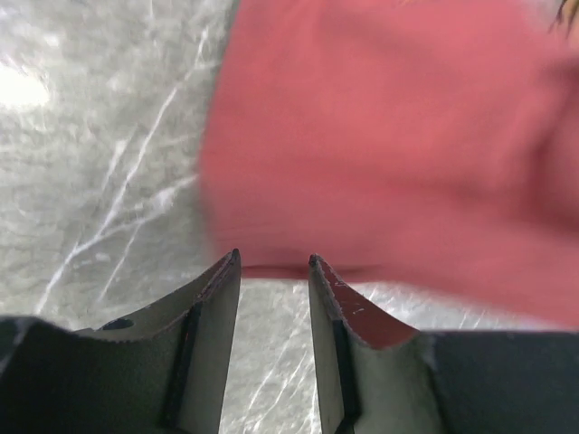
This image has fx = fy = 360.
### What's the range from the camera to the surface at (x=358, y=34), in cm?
~28.9 cm

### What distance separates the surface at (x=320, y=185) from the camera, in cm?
~30.3 cm

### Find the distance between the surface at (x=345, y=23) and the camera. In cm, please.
~28.2 cm

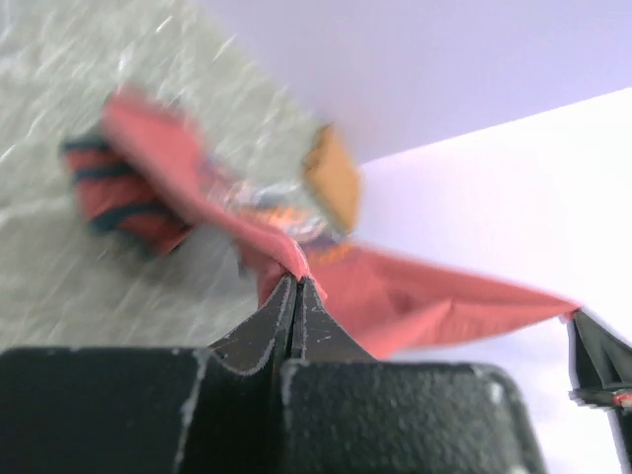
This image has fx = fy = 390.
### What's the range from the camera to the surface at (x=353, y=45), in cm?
~70.6 cm

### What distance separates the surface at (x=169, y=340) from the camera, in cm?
~49.9 cm

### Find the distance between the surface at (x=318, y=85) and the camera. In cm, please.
~80.6 cm

